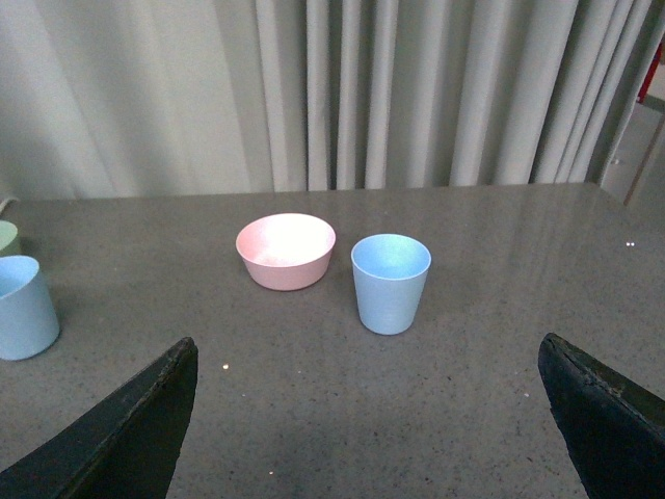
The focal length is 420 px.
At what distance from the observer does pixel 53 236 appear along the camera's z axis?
61.3 centimetres

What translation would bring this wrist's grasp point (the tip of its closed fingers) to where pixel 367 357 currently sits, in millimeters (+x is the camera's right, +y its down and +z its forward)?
(26, 78, 305)

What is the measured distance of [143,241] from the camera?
0.595 metres

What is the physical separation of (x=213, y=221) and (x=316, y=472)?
1.419ft

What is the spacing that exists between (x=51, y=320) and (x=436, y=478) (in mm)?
397

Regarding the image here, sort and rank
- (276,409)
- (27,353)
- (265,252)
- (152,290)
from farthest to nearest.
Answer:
(265,252) > (152,290) > (27,353) > (276,409)

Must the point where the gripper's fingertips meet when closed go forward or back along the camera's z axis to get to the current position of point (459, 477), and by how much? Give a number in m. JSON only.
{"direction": "forward", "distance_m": 0.204}

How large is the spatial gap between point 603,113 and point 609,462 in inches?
28.70

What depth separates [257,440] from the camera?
332 millimetres

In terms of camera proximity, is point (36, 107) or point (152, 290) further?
point (36, 107)

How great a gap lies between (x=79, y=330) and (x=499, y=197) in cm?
64.6

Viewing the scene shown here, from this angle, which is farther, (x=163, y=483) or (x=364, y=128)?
(x=364, y=128)

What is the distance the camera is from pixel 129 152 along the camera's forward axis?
2.287 feet

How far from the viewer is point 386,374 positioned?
38.6cm

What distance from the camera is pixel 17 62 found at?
1.984 ft

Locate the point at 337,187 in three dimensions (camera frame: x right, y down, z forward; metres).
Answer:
(0.008, -0.119, 0.740)

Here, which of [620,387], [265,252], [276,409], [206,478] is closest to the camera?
[620,387]

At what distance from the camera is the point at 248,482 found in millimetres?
304

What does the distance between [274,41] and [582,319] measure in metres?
0.534

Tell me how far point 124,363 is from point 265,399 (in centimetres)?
15.1

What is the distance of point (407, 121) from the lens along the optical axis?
681 millimetres

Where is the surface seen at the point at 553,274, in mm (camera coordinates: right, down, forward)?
(276, 26, 515)

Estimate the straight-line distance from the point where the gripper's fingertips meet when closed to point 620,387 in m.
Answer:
0.052

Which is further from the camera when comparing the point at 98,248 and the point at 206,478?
the point at 98,248

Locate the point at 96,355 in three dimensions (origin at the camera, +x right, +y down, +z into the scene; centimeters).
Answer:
(-23.7, 10.1, 41.2)

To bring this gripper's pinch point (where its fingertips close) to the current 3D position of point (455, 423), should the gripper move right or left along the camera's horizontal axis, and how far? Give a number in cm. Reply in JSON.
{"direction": "right", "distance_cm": 9.4}

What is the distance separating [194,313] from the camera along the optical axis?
462 mm
